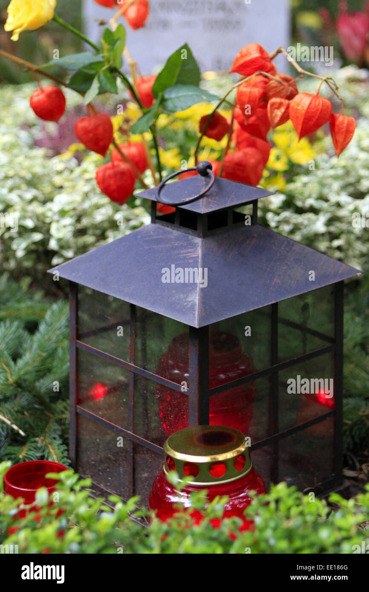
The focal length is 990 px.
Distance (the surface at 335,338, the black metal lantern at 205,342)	6.7 inches
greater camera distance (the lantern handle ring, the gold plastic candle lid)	The lantern handle ring
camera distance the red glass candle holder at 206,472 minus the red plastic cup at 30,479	-4.3 inches
